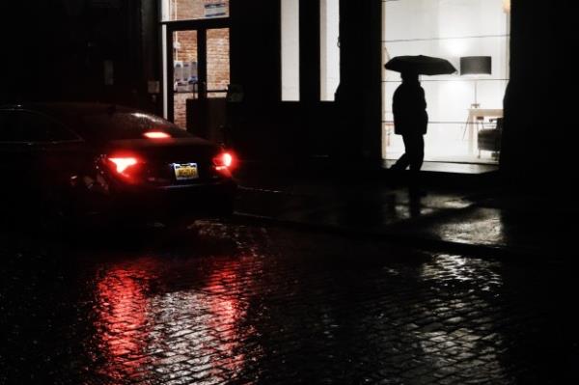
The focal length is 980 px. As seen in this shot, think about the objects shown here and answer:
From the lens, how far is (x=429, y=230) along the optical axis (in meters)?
11.0

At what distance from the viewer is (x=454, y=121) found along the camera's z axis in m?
17.4

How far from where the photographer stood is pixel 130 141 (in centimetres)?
1056

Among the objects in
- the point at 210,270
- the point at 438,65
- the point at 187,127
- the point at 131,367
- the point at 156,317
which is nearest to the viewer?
the point at 131,367

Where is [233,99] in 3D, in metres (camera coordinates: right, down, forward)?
(-1.16, -1.90, 20.09)

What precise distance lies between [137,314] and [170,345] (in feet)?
3.22

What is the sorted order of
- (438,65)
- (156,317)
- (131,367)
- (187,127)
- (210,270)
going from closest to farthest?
(131,367)
(156,317)
(210,270)
(438,65)
(187,127)

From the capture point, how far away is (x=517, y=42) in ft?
51.0

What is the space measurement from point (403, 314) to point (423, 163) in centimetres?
1041

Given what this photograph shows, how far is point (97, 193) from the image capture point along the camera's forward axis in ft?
34.4

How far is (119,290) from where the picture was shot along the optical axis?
8.00 metres

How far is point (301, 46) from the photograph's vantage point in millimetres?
18891

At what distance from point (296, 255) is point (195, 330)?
3324 millimetres

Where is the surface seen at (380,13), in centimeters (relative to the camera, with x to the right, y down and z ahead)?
(168, -331, 1808)

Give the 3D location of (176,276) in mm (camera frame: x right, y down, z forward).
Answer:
(-997, 738, 8625)

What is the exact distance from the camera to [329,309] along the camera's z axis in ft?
23.9

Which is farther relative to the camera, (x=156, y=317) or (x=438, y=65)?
(x=438, y=65)

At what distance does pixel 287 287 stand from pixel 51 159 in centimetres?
403

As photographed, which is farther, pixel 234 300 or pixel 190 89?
pixel 190 89

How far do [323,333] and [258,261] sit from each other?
294cm

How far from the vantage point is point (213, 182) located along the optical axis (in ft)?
35.5

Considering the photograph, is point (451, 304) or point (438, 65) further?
point (438, 65)

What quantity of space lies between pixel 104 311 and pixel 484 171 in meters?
9.86
